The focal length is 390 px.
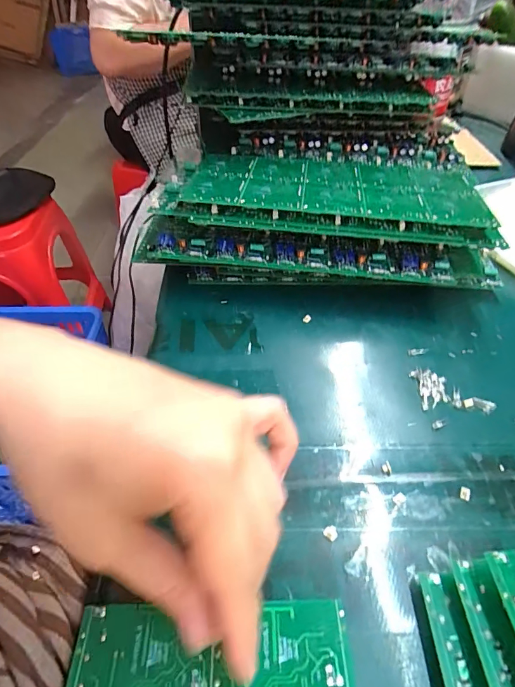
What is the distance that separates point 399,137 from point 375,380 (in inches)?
11.29

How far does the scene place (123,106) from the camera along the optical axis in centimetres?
101.5

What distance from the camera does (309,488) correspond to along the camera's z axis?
204mm

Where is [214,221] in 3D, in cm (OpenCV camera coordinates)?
(-3.1, -8.9, 28.4)

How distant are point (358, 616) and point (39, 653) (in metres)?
0.195

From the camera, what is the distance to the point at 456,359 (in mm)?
265

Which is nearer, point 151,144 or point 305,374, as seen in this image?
point 305,374

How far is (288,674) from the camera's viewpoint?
0.486 feet

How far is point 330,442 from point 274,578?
0.250ft

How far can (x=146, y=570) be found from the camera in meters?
0.133

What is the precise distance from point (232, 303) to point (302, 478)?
14.6 centimetres

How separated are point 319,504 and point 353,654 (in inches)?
2.38

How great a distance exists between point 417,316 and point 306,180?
0.458 ft

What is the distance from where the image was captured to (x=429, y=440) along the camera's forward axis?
8.81 inches

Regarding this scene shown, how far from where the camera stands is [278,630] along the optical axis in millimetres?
157

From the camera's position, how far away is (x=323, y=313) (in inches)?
11.65

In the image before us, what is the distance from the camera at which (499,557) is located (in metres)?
0.155

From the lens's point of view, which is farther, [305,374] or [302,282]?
[302,282]

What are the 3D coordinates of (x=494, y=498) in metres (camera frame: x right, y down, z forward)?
(0.122, 0.080, 0.200)

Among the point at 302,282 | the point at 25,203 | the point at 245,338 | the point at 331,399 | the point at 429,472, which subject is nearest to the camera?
the point at 429,472

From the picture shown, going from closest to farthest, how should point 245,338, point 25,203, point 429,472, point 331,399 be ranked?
point 429,472, point 331,399, point 245,338, point 25,203

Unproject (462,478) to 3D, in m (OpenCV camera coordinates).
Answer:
(0.109, 0.072, 0.207)

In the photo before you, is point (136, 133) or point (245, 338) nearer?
point (245, 338)
